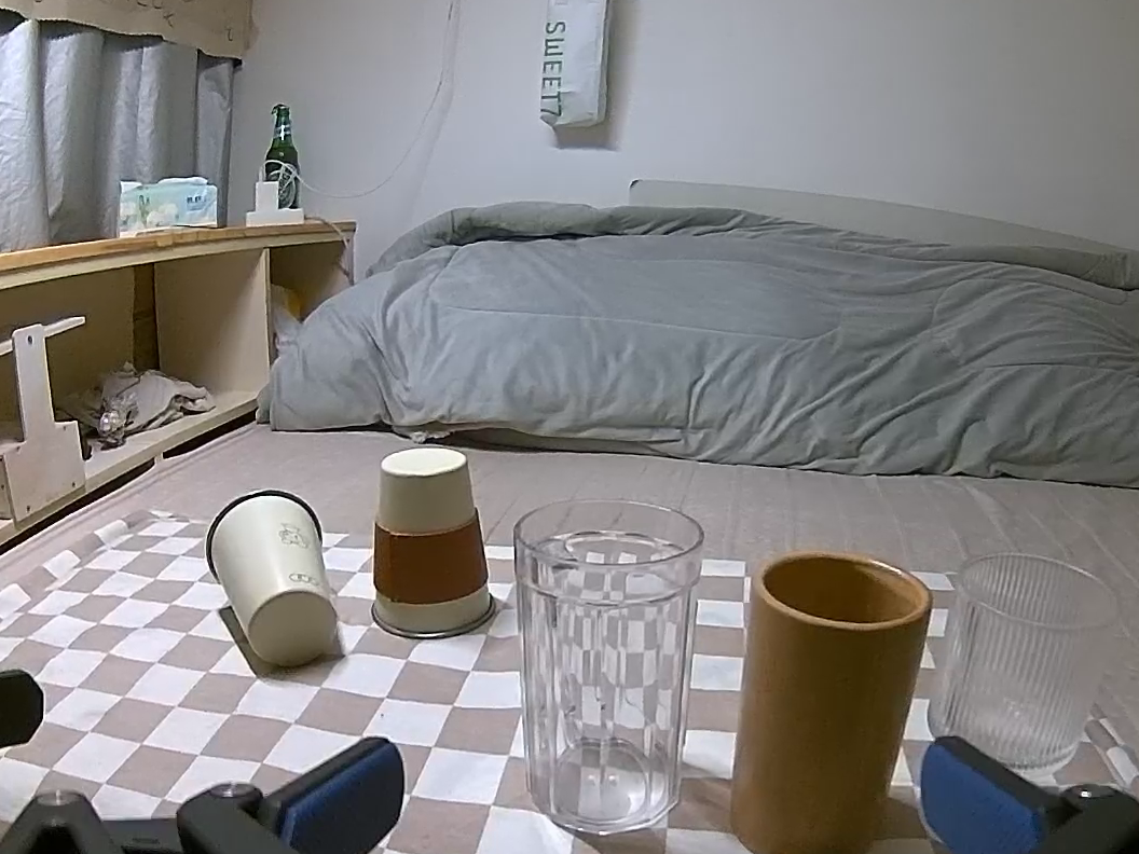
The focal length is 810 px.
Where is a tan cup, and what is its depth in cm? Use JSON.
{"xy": [858, 670], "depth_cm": 28.1}
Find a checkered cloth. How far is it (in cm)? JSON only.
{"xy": [156, 703], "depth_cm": 38.7}
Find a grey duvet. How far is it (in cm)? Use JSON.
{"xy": [684, 333], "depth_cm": 116.4}
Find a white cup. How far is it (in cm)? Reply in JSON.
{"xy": [264, 538], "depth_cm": 45.1}
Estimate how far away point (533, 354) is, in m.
1.132
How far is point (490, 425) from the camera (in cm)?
112.5
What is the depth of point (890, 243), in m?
1.348
